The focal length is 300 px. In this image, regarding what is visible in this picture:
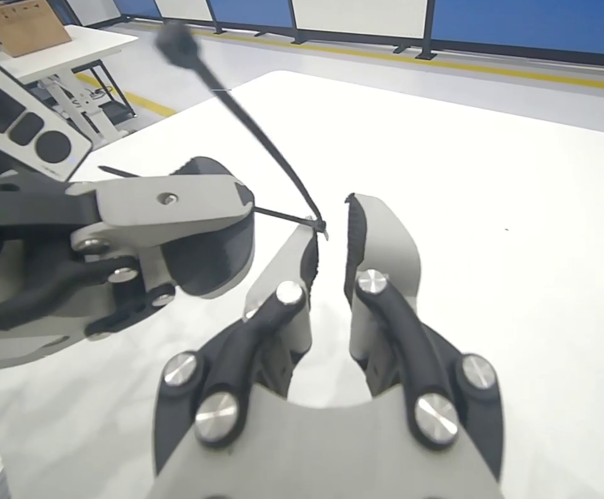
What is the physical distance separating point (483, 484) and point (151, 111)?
2.351 meters

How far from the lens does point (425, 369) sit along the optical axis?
0.203 feet

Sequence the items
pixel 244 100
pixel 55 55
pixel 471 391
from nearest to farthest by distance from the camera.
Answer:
1. pixel 471 391
2. pixel 244 100
3. pixel 55 55

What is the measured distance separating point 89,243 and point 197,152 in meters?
0.365

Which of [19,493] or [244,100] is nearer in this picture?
[19,493]

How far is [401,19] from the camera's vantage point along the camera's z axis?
1812mm

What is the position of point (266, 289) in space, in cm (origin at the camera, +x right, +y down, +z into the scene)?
(-0.9, 1.1, 8.9)

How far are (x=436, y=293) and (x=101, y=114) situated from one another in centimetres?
142.2

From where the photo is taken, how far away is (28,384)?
245 millimetres

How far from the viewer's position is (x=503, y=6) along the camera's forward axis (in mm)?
1428

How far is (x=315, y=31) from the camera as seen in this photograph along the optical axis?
7.443 ft

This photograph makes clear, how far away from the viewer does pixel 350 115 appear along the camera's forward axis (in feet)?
1.359

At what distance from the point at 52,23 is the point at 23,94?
1.557 m

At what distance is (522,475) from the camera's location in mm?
150

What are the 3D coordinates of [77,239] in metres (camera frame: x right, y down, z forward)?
(-0.069, -0.004, 0.098)

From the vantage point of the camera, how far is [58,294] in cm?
10.1

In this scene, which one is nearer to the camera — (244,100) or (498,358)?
(498,358)
